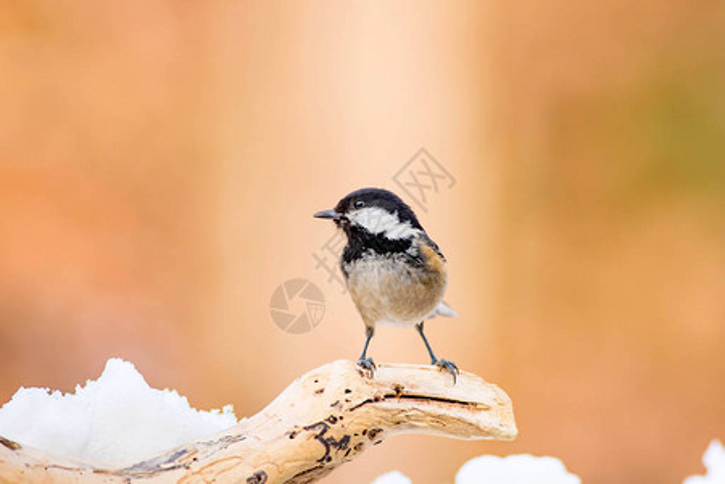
Operator: Compute the depth of the small bird at (390, 267) in camera coordinates.
Robot: It's 469 millimetres away.
Operator: Pixel (348, 391) — depth?
Robot: 443 millimetres.
Operator: What depth does the camera see pixel (395, 226) at?
Robot: Approximately 467 millimetres.
